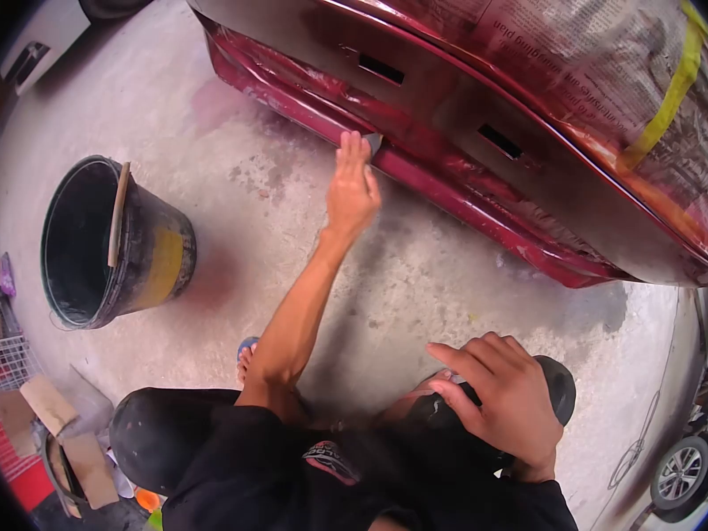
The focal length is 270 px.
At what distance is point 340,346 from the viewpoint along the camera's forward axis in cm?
64.7

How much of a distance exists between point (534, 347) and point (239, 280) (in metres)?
0.87

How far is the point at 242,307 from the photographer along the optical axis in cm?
61.7

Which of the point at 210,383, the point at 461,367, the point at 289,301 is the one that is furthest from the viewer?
the point at 210,383

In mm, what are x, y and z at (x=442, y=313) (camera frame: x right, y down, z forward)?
(222, 122, 655)

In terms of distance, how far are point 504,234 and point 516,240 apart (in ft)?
0.10

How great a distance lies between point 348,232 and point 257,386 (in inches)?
10.47

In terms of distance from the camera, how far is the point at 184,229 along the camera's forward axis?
1.805 feet

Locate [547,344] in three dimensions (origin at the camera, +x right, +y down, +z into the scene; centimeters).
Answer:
(62.4, 25.5, 69.1)

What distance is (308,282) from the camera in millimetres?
408

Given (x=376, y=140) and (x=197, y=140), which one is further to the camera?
(x=197, y=140)

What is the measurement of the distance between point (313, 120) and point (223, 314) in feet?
1.59

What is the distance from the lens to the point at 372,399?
24.16 inches

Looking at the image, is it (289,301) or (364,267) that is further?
(364,267)

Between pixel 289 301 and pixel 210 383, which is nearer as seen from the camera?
pixel 289 301

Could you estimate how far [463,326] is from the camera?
65.3cm

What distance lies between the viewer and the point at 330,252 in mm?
422

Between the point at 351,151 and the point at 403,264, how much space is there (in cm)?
32.1

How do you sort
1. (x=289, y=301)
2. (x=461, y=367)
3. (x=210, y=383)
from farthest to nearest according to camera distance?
(x=210, y=383)
(x=289, y=301)
(x=461, y=367)

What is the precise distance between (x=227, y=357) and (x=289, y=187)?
1.480 ft

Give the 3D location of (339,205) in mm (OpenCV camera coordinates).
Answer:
(-23, -95, 426)

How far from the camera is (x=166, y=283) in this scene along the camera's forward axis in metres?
0.47

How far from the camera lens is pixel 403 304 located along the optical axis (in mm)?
646
